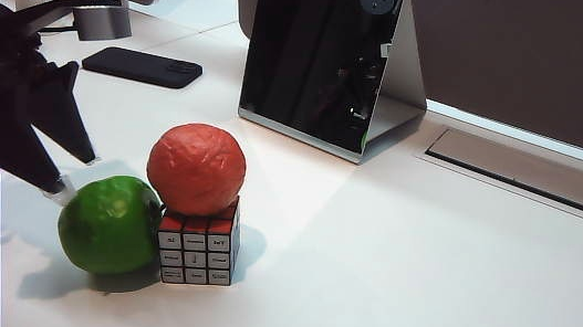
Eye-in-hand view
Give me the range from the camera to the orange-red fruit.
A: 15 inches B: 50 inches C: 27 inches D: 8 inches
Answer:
A
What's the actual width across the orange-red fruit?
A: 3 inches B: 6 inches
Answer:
A
